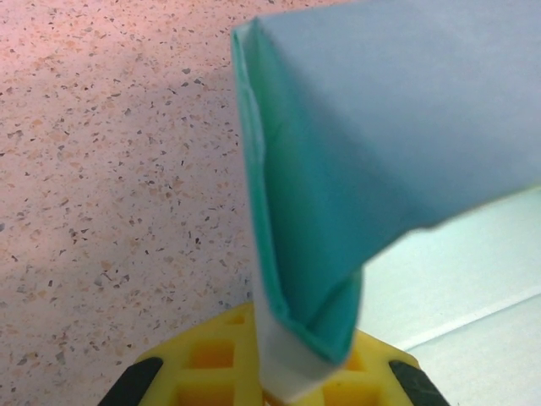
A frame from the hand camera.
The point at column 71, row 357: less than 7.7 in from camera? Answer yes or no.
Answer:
yes
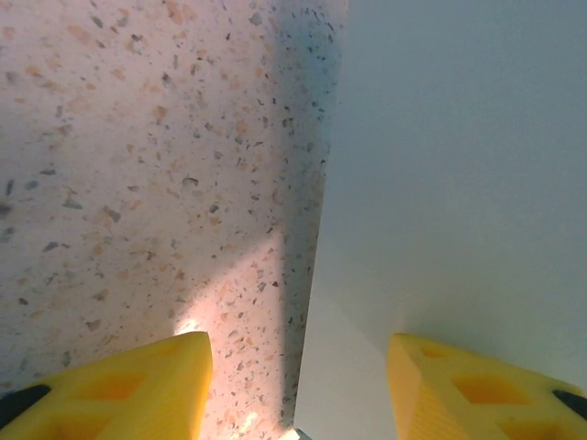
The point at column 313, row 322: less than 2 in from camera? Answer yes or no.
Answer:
no
